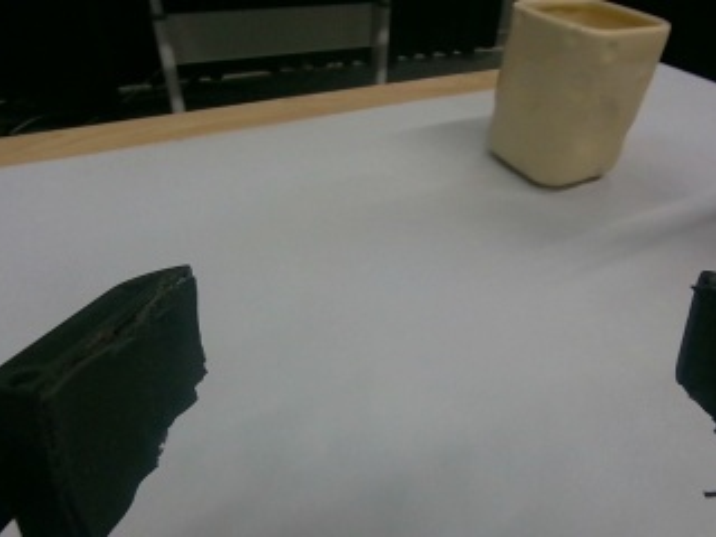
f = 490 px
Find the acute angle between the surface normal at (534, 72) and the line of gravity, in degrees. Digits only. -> 89
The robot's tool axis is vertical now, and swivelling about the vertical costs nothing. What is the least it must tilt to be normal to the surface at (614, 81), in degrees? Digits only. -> 89
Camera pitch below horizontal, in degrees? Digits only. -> 41
